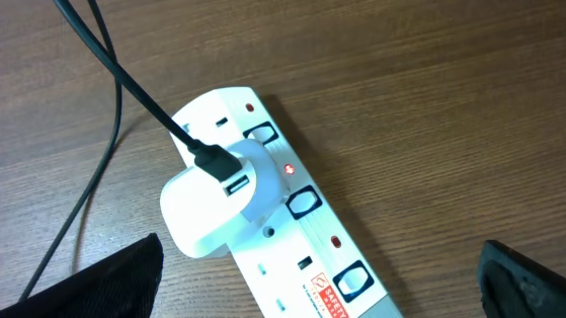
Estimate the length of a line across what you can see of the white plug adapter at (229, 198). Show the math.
True size ~ 6.7 cm
Edges: (169, 230), (279, 172)
Size in the image = sqrt((279 - 169)**2 + (230 - 172)**2) = 124 px
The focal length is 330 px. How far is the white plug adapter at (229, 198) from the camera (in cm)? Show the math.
Depth = focal length * true size / size in the image = 330 * 6.7 / 124 = 17.8 cm
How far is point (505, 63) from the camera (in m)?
0.242
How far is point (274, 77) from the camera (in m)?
0.262
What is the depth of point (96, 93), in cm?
27.9
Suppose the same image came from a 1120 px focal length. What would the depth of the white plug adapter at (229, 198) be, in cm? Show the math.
Depth = focal length * true size / size in the image = 1120 * 6.7 / 124 = 60.5 cm
